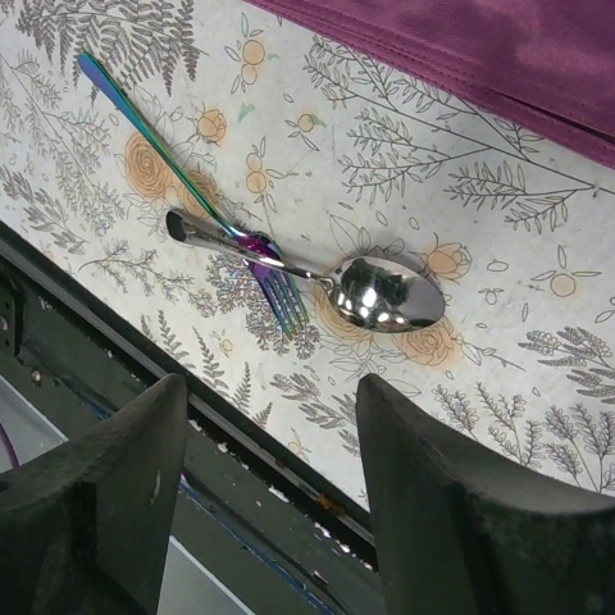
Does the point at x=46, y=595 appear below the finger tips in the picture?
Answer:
Yes.
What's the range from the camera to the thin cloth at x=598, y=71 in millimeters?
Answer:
186 mm or so.
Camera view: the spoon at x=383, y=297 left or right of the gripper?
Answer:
Right, that's it.
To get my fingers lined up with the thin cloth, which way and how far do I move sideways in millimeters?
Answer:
Estimate: 111 mm to the right.
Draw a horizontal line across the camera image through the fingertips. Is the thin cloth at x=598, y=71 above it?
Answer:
Yes.
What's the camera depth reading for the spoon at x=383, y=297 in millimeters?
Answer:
The depth is 254 mm.
